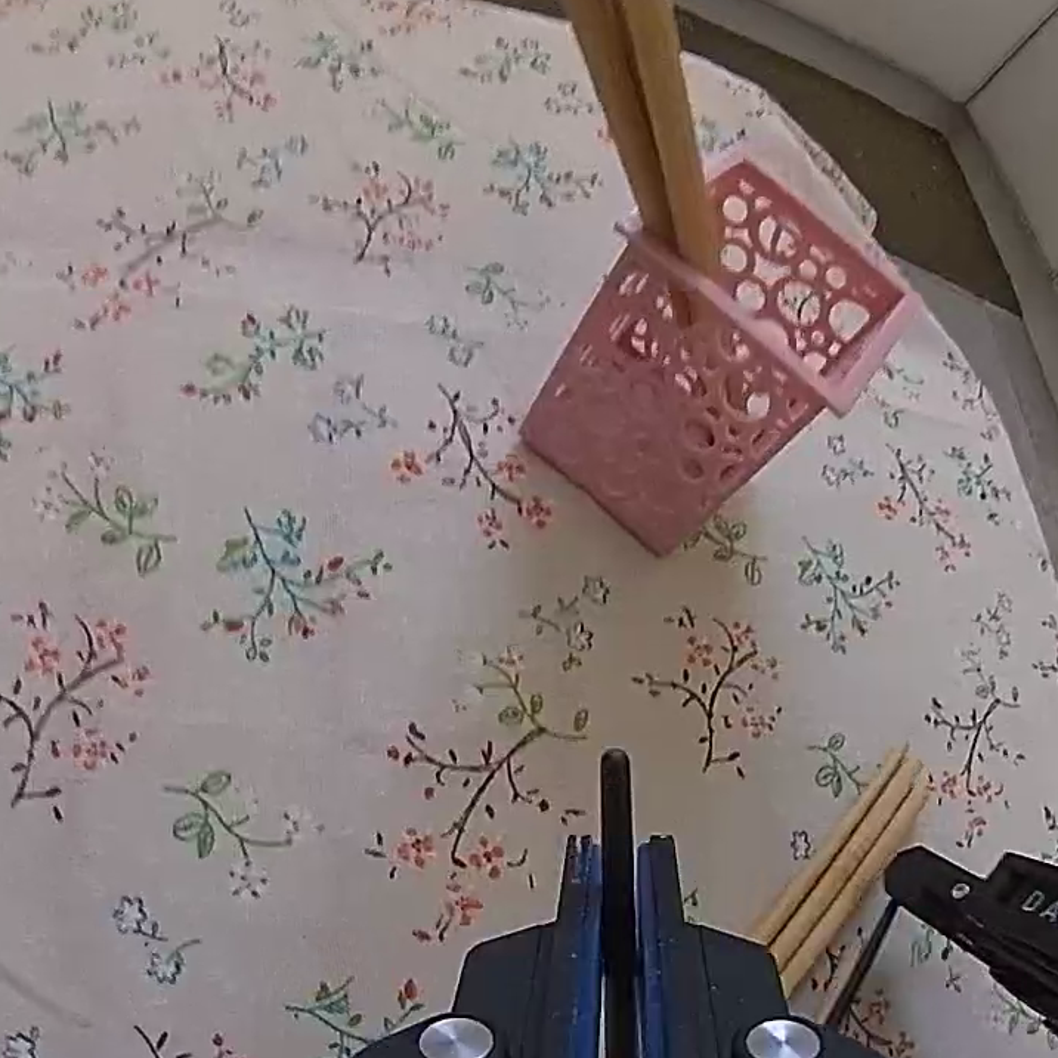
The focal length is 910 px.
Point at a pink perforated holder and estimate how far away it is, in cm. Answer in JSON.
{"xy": [678, 386], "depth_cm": 25.4}
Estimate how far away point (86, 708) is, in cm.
21.0
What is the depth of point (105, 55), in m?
0.284
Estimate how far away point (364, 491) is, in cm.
27.1
